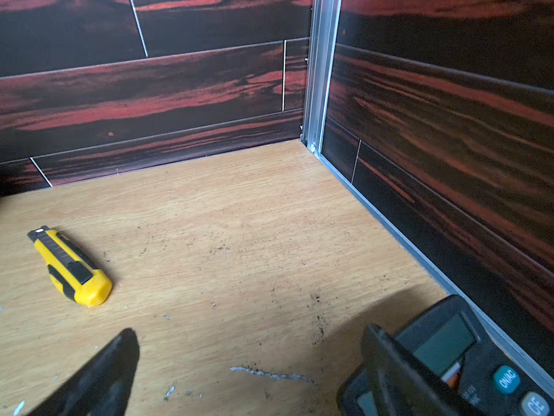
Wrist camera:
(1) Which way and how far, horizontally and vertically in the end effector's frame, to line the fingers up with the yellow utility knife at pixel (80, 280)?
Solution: left by 16.0 cm; down by 7.4 cm
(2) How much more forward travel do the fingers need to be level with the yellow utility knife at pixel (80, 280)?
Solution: 10.9 cm
